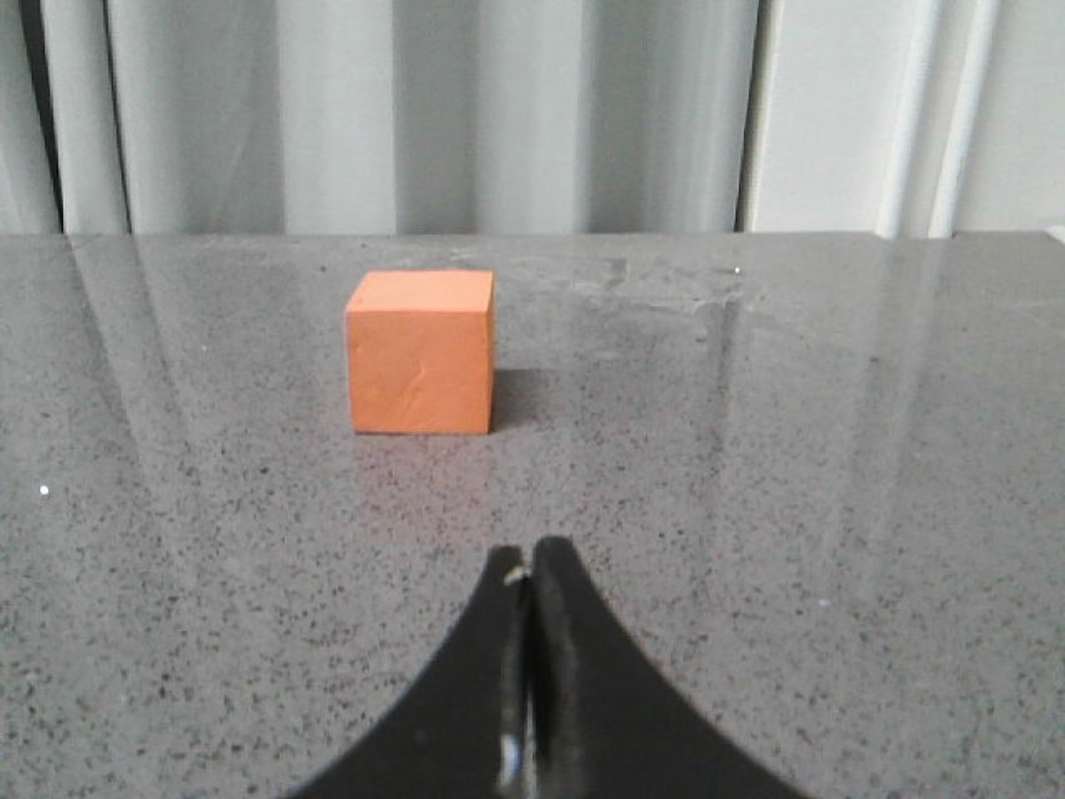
Q1. What's the minimum gripper opening that fits around the orange cube? Reply in plain English.
A1. Best guess: 6.2 centimeters.

Q2. Depth reading at the orange cube? Reply in plain English.
A2. Estimated at 35.1 centimeters.

